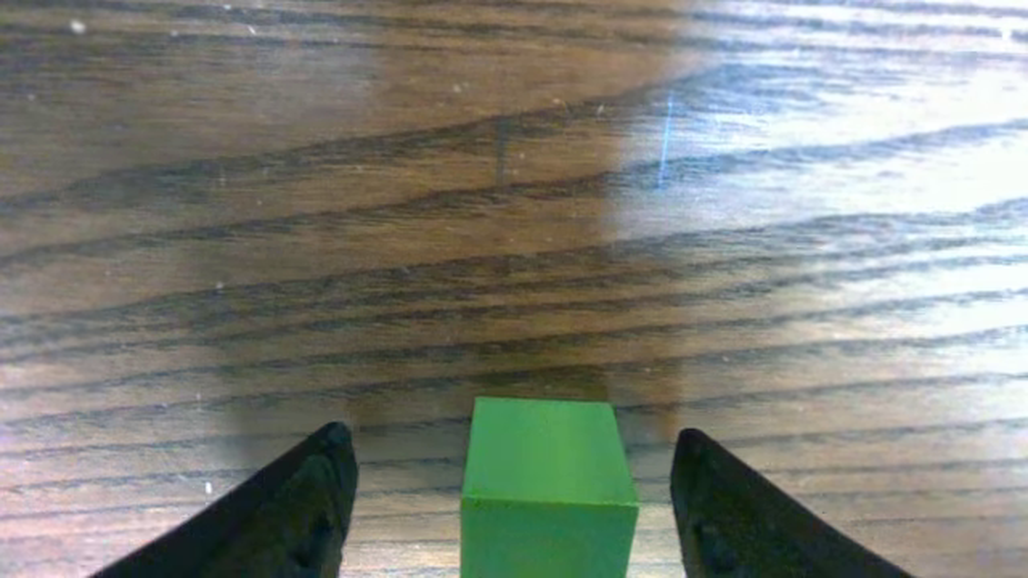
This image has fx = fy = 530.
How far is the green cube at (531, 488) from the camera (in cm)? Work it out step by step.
Physical span ≈ 2.6 cm
Edge pixels: (463, 488), (633, 488)
Apparent span = 633 − 463 = 170 px
Distance from the camera = focal length × physical span / apparent span = 530 × 2.6 / 170 = 8.1 cm
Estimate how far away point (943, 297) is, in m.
0.091
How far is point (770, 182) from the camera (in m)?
0.084
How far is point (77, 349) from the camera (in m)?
0.095
